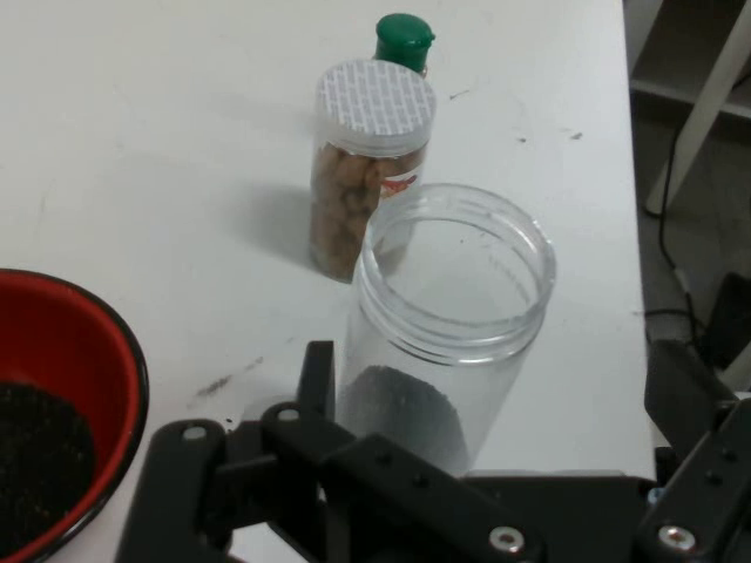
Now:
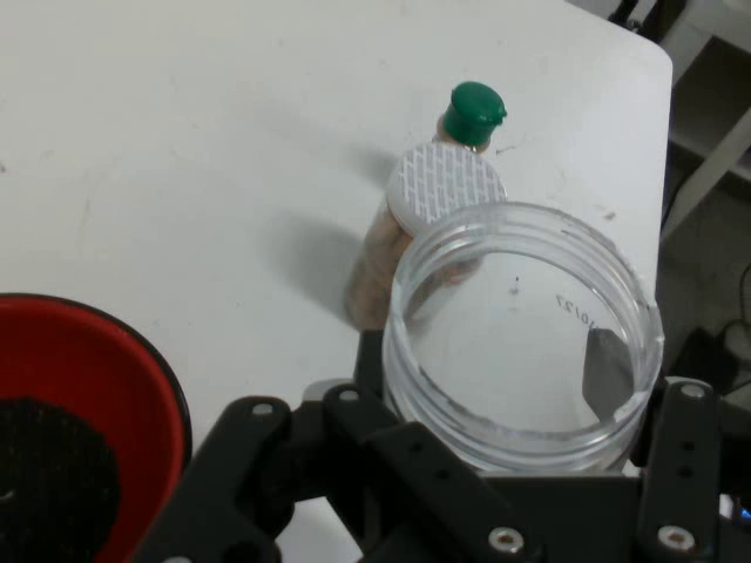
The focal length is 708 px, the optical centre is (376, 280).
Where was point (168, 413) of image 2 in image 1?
[122, 357]
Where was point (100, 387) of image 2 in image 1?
[61, 356]
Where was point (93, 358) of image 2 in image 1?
[48, 325]
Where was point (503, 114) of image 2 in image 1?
[432, 37]
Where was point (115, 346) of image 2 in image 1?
[64, 306]
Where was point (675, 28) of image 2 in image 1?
out of view
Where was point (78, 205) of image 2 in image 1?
[33, 207]
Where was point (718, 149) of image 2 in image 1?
[705, 89]
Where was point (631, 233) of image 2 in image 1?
[602, 148]
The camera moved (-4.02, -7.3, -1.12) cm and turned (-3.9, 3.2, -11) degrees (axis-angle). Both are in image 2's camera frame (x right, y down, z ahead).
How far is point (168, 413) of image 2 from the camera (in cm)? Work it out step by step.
In image 1: (122, 357)
Lens distortion: small
Corrected for the turn = (122, 357) rotated by (3.9, -3.2, 11) degrees = (72, 255)
Disparity in y = 255 − 413 = -158 px
Pixels from centre = 255 − 280 = -25 px
Depth = (focal length × move down − pixels from centre × move ahead) ÷ disparity = (708 × (-7.3) − (-25) × (-1.12)) ÷ (-158) = (-5168.4 − 28) ÷ (-158) = -5196.4 ÷ (-158) = 32.9 cm
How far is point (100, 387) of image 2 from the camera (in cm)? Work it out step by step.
In image 1: (61, 356)
Lens distortion: small
Corrected for the turn = (61, 356) rotated by (3.9, -3.2, 11) degrees = (9, 242)
Disparity in y = 242 − 387 = -145 px
Pixels from centre = 242 − 280 = -38 px
Depth = (focal length × move down − pixels from centre × move ahead) ÷ disparity = (708 × (-7.3) − (-38) × (-1.12)) ÷ (-145) = (-5168.4 − 42.56) ÷ (-145) = -5210.96 ÷ (-145) = 35.9 cm
